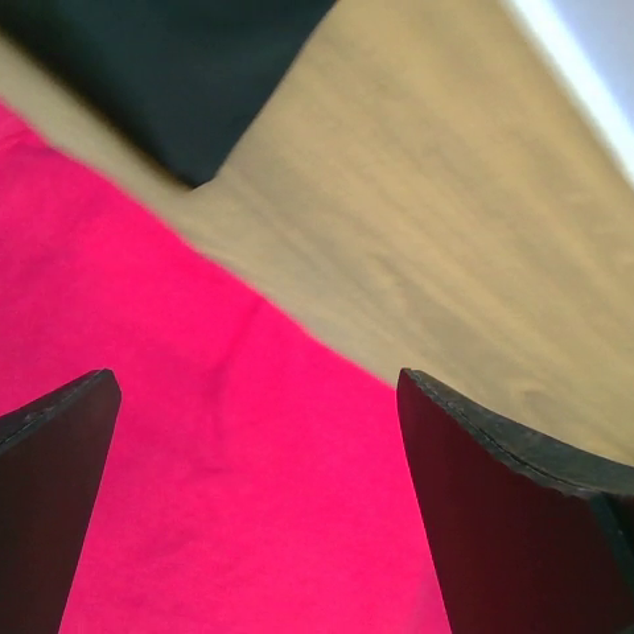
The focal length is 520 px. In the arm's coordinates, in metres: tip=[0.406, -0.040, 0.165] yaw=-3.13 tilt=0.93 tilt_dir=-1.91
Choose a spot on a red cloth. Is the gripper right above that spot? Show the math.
Red cloth: at (256, 507)
Where the gripper would land: (149, 342)
Gap right in the picture ≈ 0.067 m
Gap up in the picture ≈ -0.109 m
Picture right, in the arm's axes = (cos(yaw), sin(yaw)) = (cos(-3.13), sin(-3.13)) = (-1.000, -0.012)
Picture up, in the arm's axes = (-sin(yaw), cos(yaw)) = (0.012, -1.000)
Move = gap right * picture right + gap up * picture up = 0.067 * (-1.000, -0.012) + (-0.109) * (0.012, -1.000) = (-0.068, 0.108) m
Goal = tip + move = (0.406, -0.040) + (-0.068, 0.108) = (0.338, 0.068) m
Distance to move = sqrt((-0.068)^2 + 0.108^2) = 0.128 m
Lined up (within 0.02 m)? 0.128 >= 0.02, so no
